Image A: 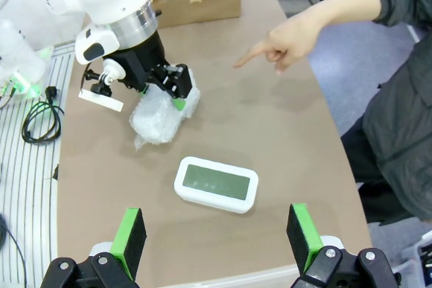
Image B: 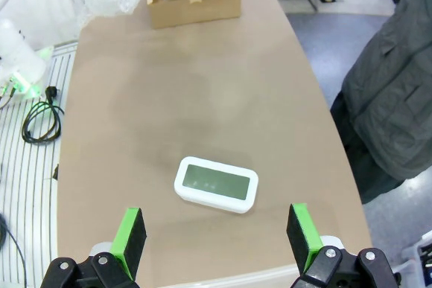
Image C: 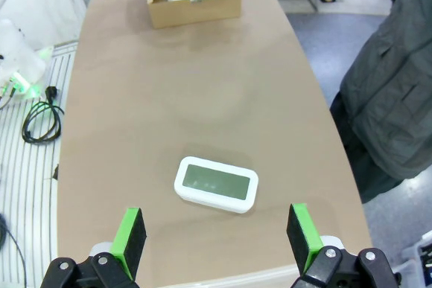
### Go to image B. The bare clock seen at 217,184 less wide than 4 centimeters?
no

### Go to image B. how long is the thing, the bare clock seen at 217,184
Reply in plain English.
The longest measurement of the bare clock seen at 217,184 is around 13.6 centimeters.

